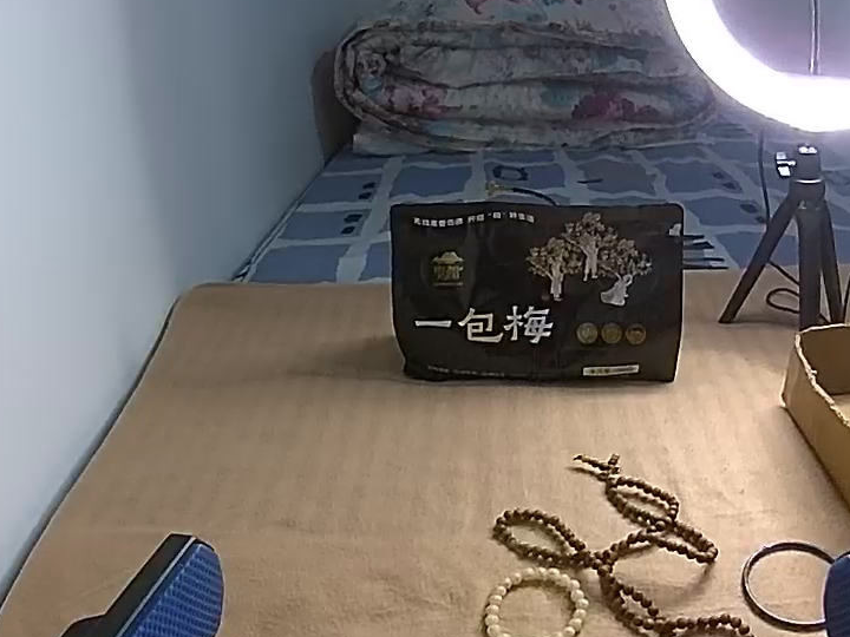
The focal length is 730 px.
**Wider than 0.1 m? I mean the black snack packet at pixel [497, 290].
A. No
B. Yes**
B. Yes

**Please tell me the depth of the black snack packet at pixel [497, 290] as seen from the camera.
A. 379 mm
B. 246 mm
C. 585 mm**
C. 585 mm

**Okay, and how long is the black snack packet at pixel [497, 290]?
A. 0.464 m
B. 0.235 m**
B. 0.235 m

